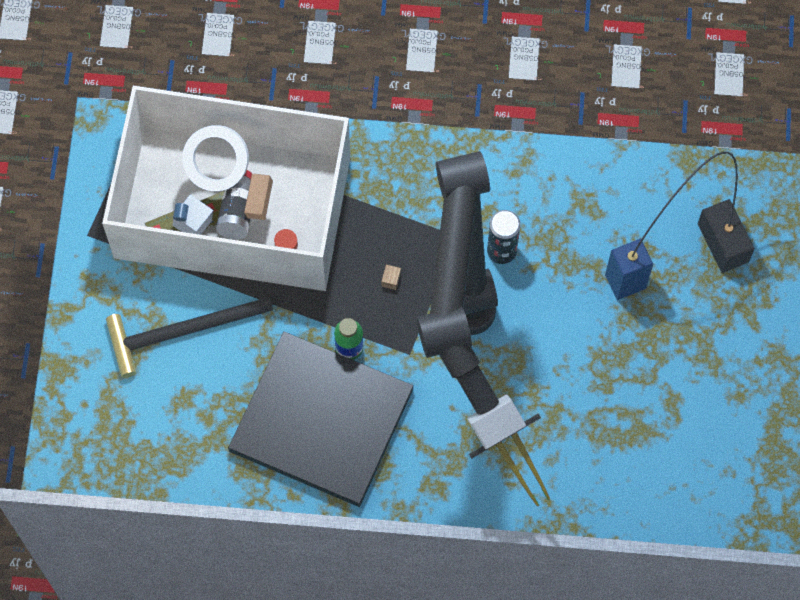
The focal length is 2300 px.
Q1. Let me know the depth of the spot at pixel (x=719, y=88).
A1. 4.87 metres.

Q2. How far is the block at (x=391, y=277) from where the picture was taken?
A2. 4.04 metres.

Q3. What distance separates the spot at pixel (x=111, y=203) from the block at (x=391, y=277)?
A3. 0.50 metres.

Q4. Find the distance between the cylinder at (x=180, y=212) and the camera.
A4. 3.97 metres.

Q5. Find the depth of the bottle at (x=235, y=210).
A5. 3.98 metres.

Q6. how far away is the spot at pixel (x=301, y=238) from the camera in this shot
A6. 4.09 metres.

